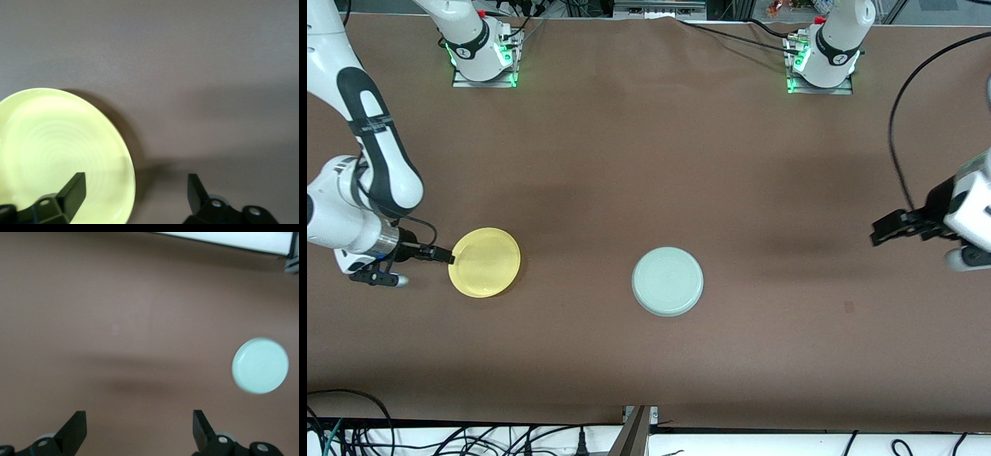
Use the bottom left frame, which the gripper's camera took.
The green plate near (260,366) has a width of 17.7cm.
